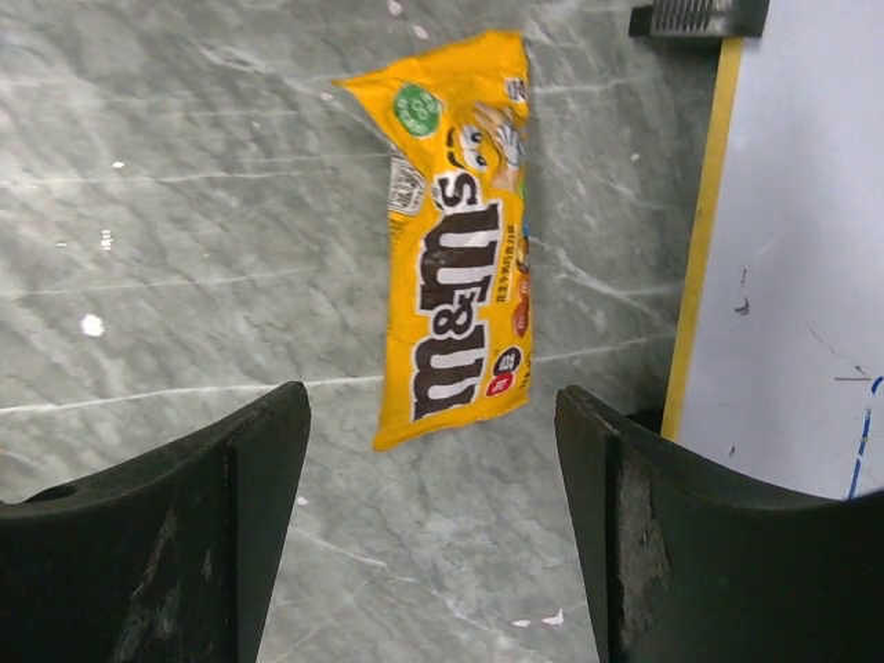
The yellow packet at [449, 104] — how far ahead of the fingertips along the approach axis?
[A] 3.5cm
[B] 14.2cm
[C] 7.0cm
C
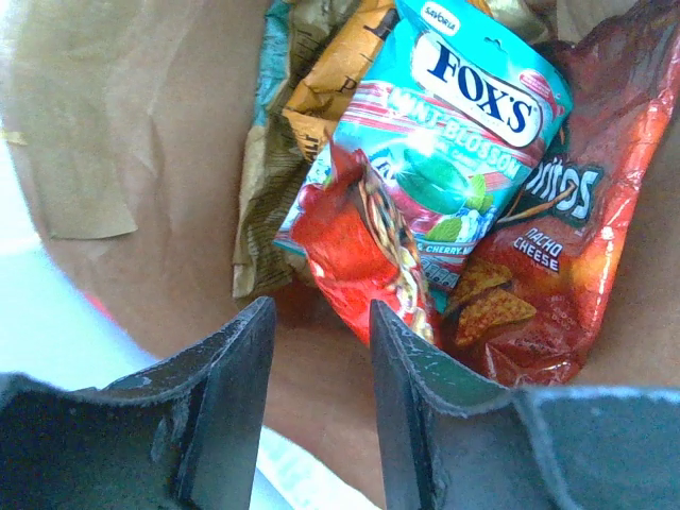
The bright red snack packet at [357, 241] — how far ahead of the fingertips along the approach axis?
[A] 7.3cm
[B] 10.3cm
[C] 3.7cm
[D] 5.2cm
D
